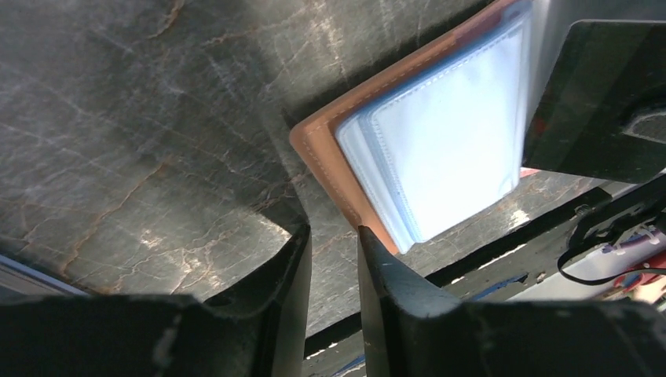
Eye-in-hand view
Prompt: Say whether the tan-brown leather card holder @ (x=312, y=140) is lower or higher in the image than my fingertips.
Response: Higher

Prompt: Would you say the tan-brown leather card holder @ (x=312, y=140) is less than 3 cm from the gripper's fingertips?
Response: No

